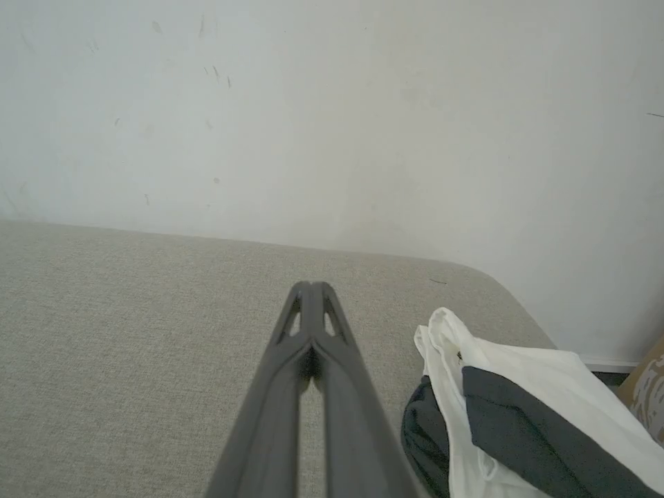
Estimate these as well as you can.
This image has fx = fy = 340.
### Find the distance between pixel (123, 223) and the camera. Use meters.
0.589

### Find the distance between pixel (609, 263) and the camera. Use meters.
0.653

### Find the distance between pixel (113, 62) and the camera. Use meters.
0.460

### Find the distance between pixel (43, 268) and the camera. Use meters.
0.327

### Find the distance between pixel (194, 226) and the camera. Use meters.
0.596

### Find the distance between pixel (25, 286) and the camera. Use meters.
0.297

